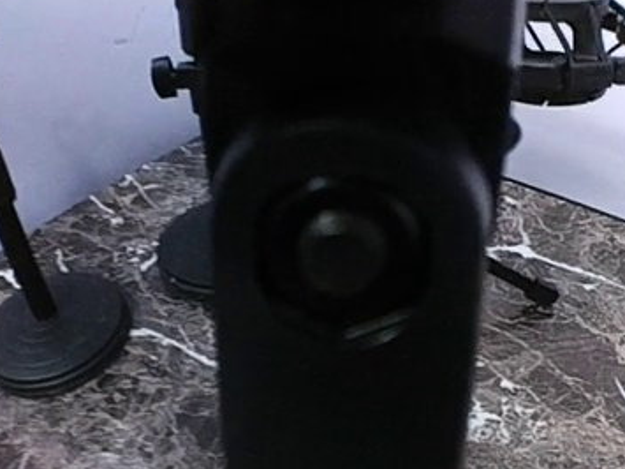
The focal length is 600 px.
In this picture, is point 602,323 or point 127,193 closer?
point 602,323

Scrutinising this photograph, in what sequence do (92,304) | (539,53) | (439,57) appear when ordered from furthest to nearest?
(92,304) > (539,53) > (439,57)

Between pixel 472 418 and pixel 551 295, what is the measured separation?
11.0cm

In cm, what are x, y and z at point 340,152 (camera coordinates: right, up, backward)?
(0.2, 0.6, -4.6)

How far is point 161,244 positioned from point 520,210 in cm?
28.3

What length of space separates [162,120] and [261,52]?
2.050ft

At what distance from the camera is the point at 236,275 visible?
0.050 meters

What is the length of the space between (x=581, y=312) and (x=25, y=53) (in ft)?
1.638

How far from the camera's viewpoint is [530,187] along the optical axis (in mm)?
496

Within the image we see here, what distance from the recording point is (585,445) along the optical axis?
0.939ft

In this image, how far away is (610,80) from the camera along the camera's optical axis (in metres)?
0.189

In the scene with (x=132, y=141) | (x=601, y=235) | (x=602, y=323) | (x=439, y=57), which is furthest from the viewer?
(x=132, y=141)

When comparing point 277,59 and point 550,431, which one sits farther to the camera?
point 550,431

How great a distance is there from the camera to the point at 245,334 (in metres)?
0.051

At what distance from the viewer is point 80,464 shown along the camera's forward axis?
300 millimetres

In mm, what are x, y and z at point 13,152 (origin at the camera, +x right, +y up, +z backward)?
(-276, 77, -507)

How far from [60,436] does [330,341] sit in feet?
1.062

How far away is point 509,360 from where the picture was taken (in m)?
0.341

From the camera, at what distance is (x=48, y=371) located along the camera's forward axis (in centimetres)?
33.9

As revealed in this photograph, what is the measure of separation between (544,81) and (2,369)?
1.124 feet

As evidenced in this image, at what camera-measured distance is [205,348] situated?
1.211 ft

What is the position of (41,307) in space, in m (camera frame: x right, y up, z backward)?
(-0.177, -0.046, -0.364)

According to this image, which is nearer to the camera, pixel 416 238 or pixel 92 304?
pixel 416 238
